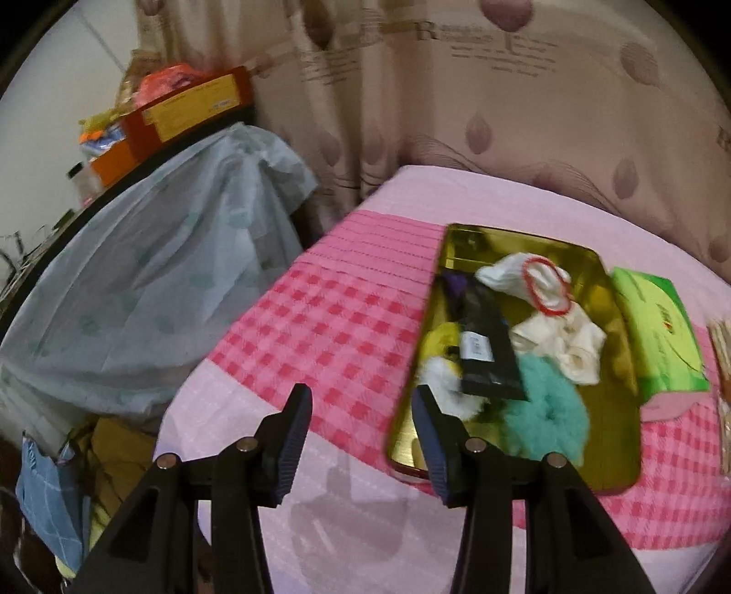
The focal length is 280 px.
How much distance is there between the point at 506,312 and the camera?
23.4 cm

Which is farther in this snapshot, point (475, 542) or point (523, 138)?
point (523, 138)

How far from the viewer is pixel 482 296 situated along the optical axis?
0.220 meters

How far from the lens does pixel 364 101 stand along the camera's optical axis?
37.3cm

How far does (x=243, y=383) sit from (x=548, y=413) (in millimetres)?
247

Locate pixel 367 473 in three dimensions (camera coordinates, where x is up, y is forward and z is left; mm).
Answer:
(-110, 173, -4)

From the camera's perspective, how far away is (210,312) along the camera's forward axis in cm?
62.7

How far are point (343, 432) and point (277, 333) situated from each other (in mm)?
122

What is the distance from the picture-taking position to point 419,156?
49.6cm

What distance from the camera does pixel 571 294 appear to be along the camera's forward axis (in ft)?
0.781

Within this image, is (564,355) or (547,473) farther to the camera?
(564,355)

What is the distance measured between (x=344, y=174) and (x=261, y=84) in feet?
1.214

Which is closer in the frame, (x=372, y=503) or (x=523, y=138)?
(x=372, y=503)

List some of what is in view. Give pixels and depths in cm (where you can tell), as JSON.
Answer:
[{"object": "fluffy teal scrunchie", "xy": [543, 418], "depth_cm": 14.5}, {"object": "pink checked tablecloth", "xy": [329, 329], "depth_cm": 26.2}, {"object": "black flat packet", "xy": [489, 347], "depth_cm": 17.3}, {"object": "cream cloth", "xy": [567, 343], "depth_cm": 17.7}, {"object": "green tissue box", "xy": [658, 329]}, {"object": "red elastic ring", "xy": [532, 281]}]

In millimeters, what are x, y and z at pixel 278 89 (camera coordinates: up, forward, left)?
(551, 499, 200)

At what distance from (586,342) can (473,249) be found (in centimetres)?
15.3

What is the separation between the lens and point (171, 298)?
555mm

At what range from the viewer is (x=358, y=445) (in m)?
0.188
